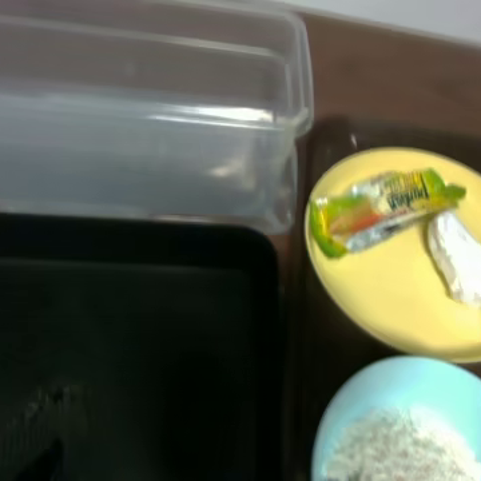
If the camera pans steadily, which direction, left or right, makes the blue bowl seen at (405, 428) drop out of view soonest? Left
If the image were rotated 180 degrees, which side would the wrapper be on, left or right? Left
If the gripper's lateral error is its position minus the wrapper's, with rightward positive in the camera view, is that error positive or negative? Negative
